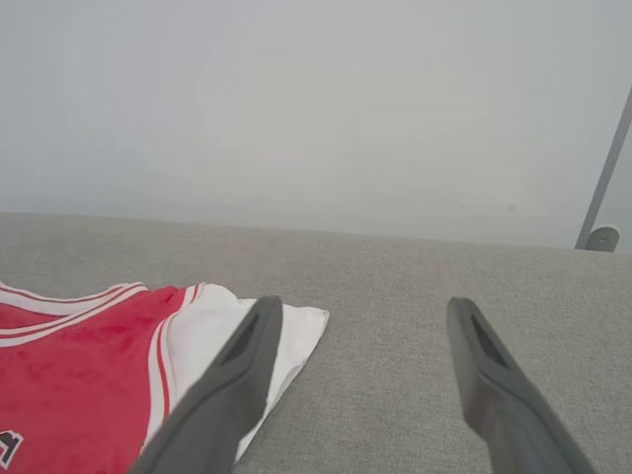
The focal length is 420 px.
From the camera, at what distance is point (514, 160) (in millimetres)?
535

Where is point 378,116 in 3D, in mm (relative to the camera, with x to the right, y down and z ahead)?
(81, -157, 537)

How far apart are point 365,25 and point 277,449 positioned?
1.469 feet

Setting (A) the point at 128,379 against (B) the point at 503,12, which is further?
(B) the point at 503,12

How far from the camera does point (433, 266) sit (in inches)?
15.59

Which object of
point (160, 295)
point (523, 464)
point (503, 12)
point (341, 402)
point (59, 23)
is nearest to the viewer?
point (523, 464)

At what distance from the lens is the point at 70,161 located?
0.66 m

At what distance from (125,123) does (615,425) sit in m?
0.65

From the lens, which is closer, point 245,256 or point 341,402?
point 341,402

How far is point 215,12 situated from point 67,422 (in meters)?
0.45

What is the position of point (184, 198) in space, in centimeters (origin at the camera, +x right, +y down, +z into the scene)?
(-20.0, -5.9, 65.9)

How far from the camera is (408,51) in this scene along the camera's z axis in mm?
488

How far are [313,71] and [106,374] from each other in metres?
0.40

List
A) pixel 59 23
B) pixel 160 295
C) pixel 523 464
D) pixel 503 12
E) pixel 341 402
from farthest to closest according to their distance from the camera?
pixel 59 23, pixel 503 12, pixel 160 295, pixel 341 402, pixel 523 464

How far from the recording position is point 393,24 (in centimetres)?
47.6

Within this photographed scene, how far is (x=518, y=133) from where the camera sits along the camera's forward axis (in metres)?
0.51

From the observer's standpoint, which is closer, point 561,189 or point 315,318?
point 315,318

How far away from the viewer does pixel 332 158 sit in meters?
0.58

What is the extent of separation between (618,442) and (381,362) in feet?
0.52

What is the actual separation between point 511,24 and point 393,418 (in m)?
0.44

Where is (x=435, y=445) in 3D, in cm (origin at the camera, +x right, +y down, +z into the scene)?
(7.2, 12.6, 24.4)

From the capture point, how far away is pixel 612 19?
0.43 metres

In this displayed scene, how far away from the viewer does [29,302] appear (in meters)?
0.37
